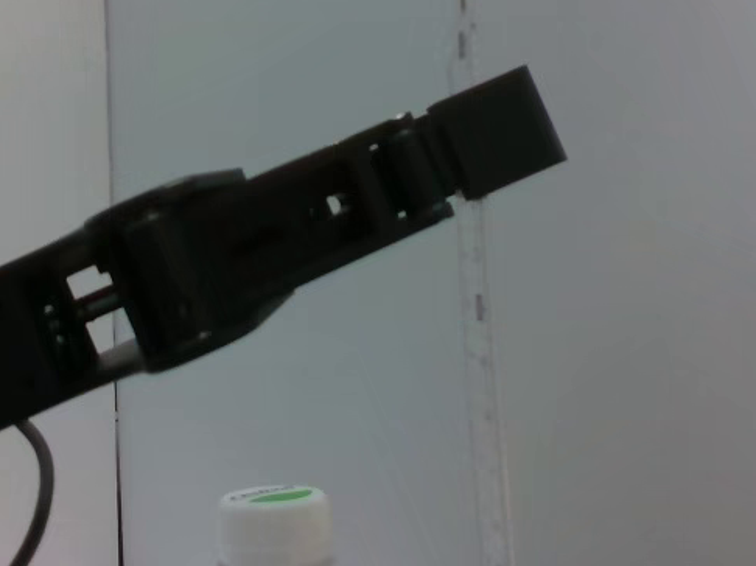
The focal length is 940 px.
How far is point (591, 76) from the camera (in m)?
0.491
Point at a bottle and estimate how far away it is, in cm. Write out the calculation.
Position in the image: (269, 524)
Endpoints: (218, 527), (332, 527)
Size in the image = 332 - 218 = 114 px
Real size ≈ 3.2 cm
Distance = focal length × real size / size in the image = 940 × 3.2 / 114 = 26.4 cm
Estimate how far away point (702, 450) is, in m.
0.439
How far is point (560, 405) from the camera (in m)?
0.494
